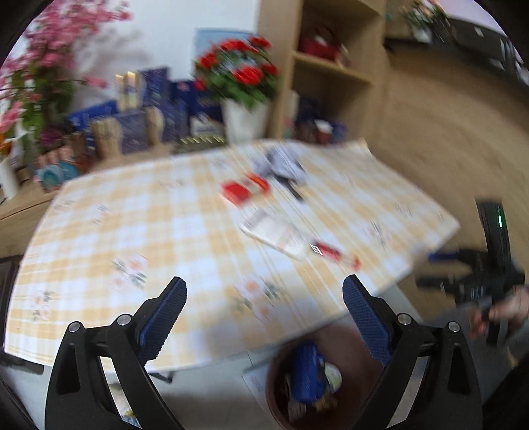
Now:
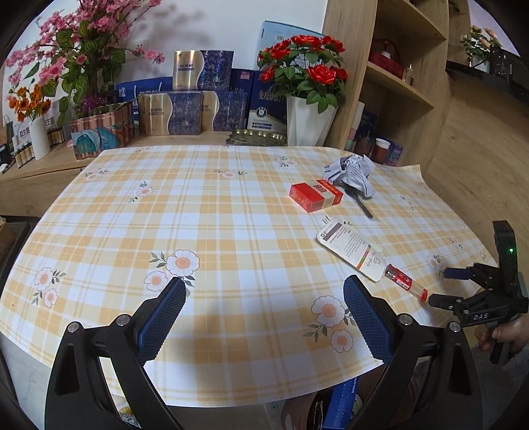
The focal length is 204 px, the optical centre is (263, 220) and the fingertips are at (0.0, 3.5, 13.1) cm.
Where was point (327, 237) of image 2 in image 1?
[251, 226]
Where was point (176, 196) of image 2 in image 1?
[129, 212]
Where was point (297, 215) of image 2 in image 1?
[227, 211]
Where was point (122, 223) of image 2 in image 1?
[89, 243]
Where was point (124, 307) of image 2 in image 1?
[98, 306]
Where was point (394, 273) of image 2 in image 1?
[321, 247]
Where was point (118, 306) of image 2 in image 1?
[94, 306]
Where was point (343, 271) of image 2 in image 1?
[267, 253]
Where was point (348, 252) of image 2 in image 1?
[271, 236]
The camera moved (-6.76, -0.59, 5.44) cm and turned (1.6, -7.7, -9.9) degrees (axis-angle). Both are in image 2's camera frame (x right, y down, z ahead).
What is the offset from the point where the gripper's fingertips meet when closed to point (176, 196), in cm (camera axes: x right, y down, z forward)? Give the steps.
Match in image 1: (129, 212)
Lens distortion: too large to triangulate
Depth by eye ≈ 31.5 cm
Right of the camera ≈ -14.3 cm
Down from the camera ≈ -3.9 cm
From the fingertips = (right, down, depth) − fingertips = (-14.3, -3.9, 31.5) − (0.0, 3.5, 13.1) = (-14.3, -7.4, 18.4) cm
Would the fingertips close on that exact spot? no
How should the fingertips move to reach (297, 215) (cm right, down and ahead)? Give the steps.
Match in image 1: (227, 211)
Lens distortion: small
Corrected for the turn = (227, 211) rotated by (-1.6, 7.7, 9.9) degrees = (256, 213)
Shift in x = 256 − 297 = -41 px
Pixels from centre = 256 − 263 = -7 px
Depth = (focal length × move right − pixels from centre × move ahead) / shift = (204 × (-6.76) − (-7) × 5.44) / (-41) = (-1379.04 − (-38.08)) / (-41) = -1340.96 / (-41) = 32.7 cm
Right of the camera = (x − centre x) × depth / focal length = (297 − 263) × 32.7 / 204 = 5.5 cm
Down from the camera = (y − centre y) × depth / focal length = (215 − 220) × 32.7 / 204 = -0.8 cm
From the fingertips = (right, down, depth) − fingertips = (5.5, -0.8, 32.7) − (0.0, 3.5, 13.1) = (5.5, -4.3, 19.6) cm
Would the fingertips close on that exact spot? no
